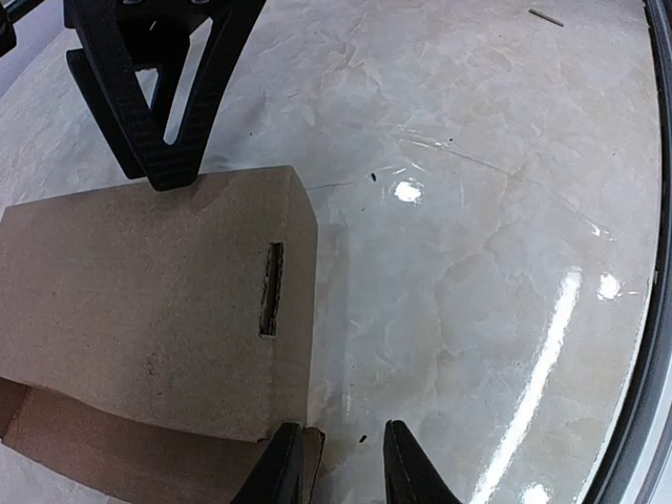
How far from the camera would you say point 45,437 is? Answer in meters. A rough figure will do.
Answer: 0.14
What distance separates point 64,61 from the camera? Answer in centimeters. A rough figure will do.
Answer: 32
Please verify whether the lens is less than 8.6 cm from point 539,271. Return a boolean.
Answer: false
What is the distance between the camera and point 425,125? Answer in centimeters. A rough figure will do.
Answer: 19
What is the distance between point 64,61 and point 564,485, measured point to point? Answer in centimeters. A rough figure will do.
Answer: 57
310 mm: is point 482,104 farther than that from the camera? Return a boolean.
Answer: false
